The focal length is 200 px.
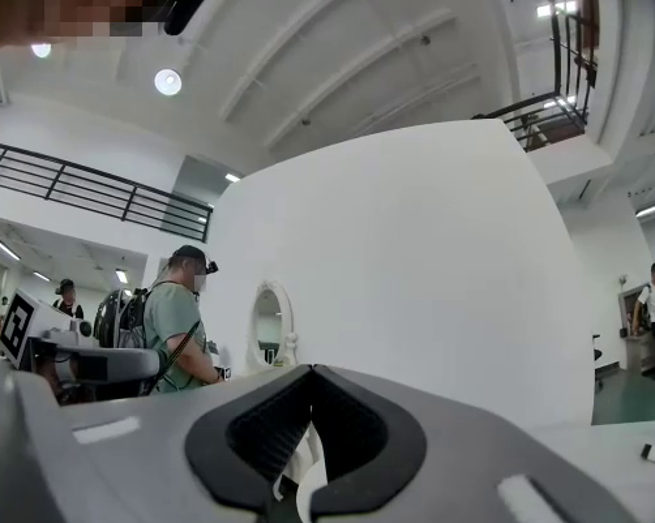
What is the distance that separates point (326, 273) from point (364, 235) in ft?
1.01

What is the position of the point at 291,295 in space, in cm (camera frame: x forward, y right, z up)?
(130.6, -24.2, -22.9)

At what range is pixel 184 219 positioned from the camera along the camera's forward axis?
10.530ft

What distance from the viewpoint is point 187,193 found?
4302 mm

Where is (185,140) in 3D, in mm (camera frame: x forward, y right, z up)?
(3781, -3390, 3036)

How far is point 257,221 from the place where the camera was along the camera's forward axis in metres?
1.95

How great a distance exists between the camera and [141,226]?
2.50 metres

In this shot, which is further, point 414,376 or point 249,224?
point 249,224

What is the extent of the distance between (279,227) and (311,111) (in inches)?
179.28

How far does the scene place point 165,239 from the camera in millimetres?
2753

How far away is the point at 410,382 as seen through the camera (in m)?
0.69

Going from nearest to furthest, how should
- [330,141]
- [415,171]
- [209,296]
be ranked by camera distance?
[415,171], [209,296], [330,141]

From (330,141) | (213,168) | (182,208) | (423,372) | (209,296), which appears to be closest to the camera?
(423,372)

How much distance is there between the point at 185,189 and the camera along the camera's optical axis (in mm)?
4253

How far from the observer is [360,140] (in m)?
1.24

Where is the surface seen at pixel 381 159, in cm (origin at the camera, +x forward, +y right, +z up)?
(108.3, 31.8, 59.7)

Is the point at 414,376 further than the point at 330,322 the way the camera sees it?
No

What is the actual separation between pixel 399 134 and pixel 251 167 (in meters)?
5.17

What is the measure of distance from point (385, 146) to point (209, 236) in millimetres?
3304

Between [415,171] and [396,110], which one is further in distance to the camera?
[396,110]

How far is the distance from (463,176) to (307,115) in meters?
5.14

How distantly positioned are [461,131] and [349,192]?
70.2 centimetres

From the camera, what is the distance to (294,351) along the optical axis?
114.8 centimetres
